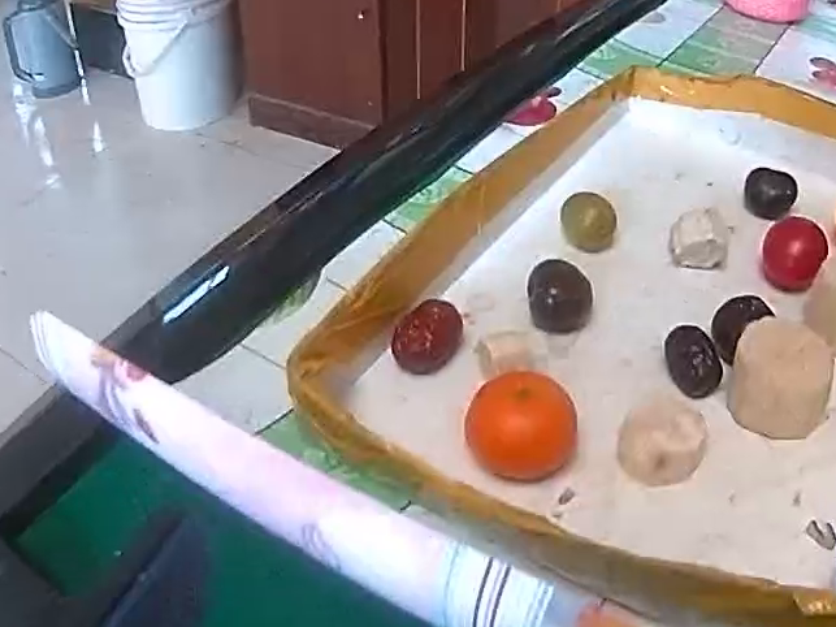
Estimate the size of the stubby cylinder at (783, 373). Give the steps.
True size ~ 4.3 cm
Edge pixels: (766, 438), (797, 321)
Apparent size = sqrt((797 - 766)**2 + (438 - 321)**2) = 121 px
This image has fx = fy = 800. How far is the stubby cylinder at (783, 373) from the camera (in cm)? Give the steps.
Depth = focal length * true size / apparent size = 800 * 4.3 / 121 = 28.4 cm
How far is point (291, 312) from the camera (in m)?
0.31
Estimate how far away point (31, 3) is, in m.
1.87
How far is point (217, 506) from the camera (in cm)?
23.5
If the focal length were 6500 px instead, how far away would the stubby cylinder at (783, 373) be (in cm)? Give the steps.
Depth = focal length * true size / apparent size = 6500 * 4.3 / 121 = 231.0 cm
